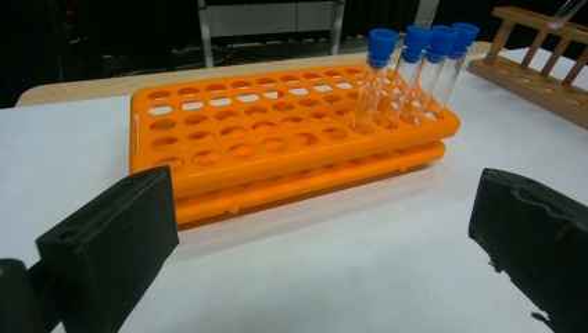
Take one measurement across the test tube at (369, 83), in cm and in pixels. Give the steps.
True size ≈ 6.8 cm
Opposite edges: (357, 130), (385, 29)
Apparent size = √((385 - 357)² + (130 - 29)²) = 105 px
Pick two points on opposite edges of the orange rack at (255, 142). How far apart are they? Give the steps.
True size ≈ 24.0 cm
Opposite edges: (130, 159), (457, 118)
Apparent size = √((457 - 130)² + (159 - 118)²) = 330 px
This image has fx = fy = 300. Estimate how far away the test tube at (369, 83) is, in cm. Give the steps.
Depth = focal length · true size / apparent size = 300 · 6.8 / 105 = 19.4 cm
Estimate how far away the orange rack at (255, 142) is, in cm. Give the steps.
Depth = focal length · true size / apparent size = 300 · 24.0 / 330 = 21.8 cm
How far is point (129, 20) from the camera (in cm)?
148.7
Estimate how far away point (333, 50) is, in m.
1.815
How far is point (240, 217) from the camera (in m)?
0.215
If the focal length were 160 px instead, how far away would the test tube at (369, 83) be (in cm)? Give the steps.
Depth = focal length · true size / apparent size = 160 · 6.8 / 105 = 10.4 cm
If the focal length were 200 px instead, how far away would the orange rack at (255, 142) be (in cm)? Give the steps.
Depth = focal length · true size / apparent size = 200 · 24.0 / 330 = 14.5 cm
